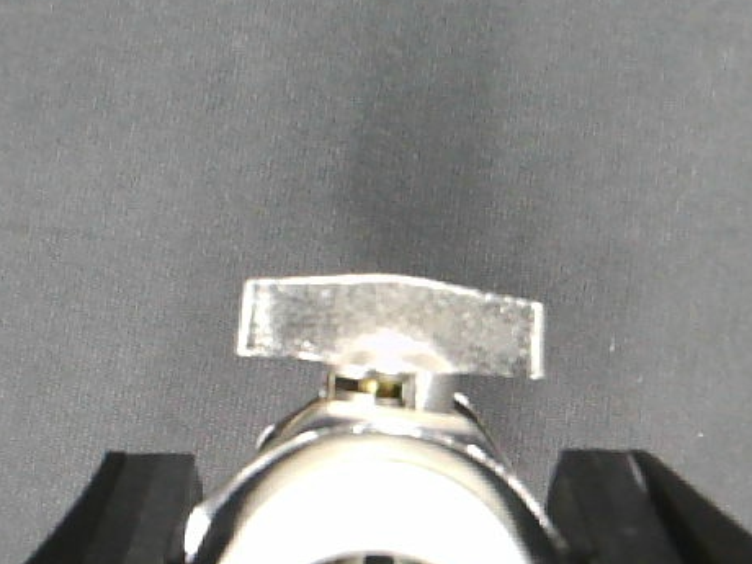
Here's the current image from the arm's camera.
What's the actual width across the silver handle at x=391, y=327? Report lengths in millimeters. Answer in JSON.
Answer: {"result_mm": 14}
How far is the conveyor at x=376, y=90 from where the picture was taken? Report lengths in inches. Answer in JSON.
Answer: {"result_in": 13.4}
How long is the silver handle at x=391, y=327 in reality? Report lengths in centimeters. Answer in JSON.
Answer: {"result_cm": 4.5}
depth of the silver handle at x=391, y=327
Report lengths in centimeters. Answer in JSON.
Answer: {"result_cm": 11.6}
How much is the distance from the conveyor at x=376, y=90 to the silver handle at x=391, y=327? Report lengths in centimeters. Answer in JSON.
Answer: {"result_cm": 24.2}
